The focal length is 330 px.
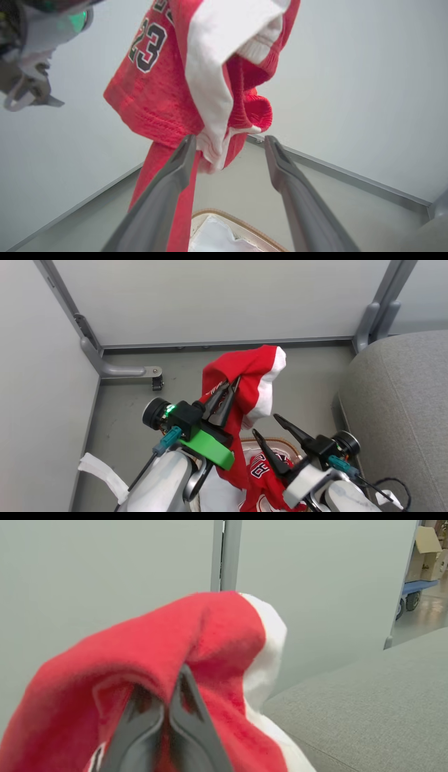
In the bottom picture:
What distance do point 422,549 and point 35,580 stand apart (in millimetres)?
2879

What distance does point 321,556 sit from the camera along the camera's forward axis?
1.05m

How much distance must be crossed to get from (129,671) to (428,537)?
10.535 feet

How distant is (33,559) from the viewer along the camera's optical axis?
48.7 cm

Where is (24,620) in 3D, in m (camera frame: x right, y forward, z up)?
(-0.331, 0.502, 0.044)

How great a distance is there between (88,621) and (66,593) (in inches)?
2.69

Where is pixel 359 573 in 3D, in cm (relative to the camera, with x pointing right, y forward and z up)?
(45.3, 122.9, 24.6)

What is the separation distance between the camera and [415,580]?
3.01m

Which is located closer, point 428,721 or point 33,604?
point 33,604

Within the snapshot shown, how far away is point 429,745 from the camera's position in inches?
20.26

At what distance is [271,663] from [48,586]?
0.51 metres

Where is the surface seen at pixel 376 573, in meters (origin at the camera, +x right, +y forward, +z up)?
(0.539, 1.308, 0.262)

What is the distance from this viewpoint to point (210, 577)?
0.78 m

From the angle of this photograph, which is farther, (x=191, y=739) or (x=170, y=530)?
(x=170, y=530)

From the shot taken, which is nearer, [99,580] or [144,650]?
[144,650]

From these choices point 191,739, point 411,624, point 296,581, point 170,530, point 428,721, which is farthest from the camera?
point 411,624

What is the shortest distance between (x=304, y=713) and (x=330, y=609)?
656mm

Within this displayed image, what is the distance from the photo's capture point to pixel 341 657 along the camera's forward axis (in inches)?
51.93

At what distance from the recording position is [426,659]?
845mm

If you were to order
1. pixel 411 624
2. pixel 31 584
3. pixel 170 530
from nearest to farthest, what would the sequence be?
pixel 31 584 → pixel 170 530 → pixel 411 624

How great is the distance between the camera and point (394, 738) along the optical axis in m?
0.52

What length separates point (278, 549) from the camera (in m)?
0.91

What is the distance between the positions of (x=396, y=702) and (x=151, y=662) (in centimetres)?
63.2
